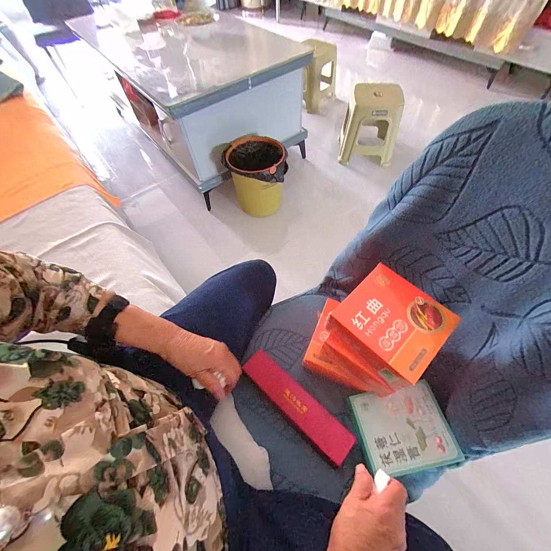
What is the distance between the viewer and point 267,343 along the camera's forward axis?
1.766 feet

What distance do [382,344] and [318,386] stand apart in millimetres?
204

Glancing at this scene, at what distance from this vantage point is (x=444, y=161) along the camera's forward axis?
32.8 centimetres

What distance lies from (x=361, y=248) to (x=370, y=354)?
20.8 cm

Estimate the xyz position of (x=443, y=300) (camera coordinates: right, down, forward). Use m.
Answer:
(0.259, 0.038, 0.399)

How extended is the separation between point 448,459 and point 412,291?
10.07 inches

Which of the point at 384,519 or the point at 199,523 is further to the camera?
the point at 384,519

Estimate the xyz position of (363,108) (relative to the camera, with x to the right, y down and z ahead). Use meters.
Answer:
(0.452, -0.858, 1.330)

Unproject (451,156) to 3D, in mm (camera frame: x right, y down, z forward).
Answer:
(217, -147, 320)

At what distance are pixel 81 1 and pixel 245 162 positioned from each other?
144.4 centimetres

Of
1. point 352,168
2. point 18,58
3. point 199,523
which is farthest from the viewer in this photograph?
point 18,58

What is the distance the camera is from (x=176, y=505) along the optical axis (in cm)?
22.0

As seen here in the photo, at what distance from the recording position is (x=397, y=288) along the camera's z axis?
0.376 m

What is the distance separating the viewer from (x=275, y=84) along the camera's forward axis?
1.132 m

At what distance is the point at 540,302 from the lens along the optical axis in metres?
0.290

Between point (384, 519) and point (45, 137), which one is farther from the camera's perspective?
point (45, 137)

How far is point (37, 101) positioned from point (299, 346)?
2525 mm

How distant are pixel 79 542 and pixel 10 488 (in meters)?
0.052

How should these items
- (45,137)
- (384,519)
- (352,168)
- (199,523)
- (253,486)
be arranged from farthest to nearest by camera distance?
(352,168), (45,137), (253,486), (384,519), (199,523)

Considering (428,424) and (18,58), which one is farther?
(18,58)

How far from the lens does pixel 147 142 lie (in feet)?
6.266

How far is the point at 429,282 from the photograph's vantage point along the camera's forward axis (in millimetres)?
409

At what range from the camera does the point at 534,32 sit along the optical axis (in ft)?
5.103
